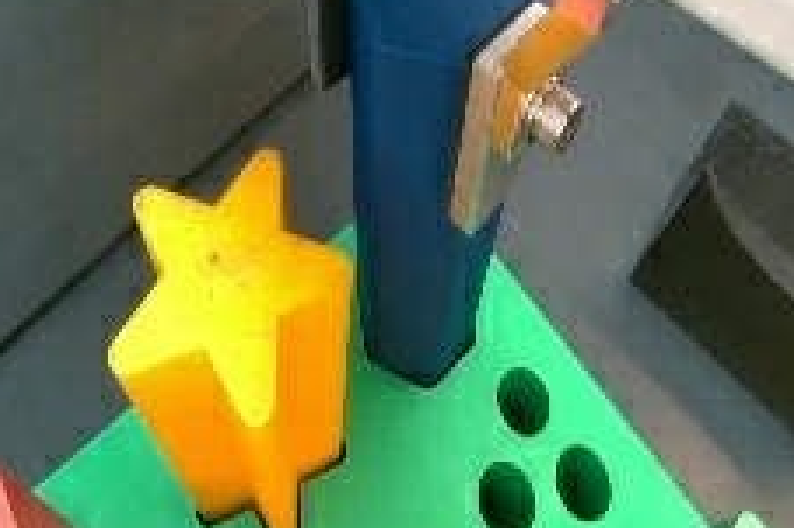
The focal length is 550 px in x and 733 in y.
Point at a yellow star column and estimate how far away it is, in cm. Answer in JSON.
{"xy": [236, 358], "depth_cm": 11.5}
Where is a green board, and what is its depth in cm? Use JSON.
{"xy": [508, 498], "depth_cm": 22.9}
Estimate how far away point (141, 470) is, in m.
0.200
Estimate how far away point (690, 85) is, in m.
0.385
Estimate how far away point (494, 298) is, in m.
0.241
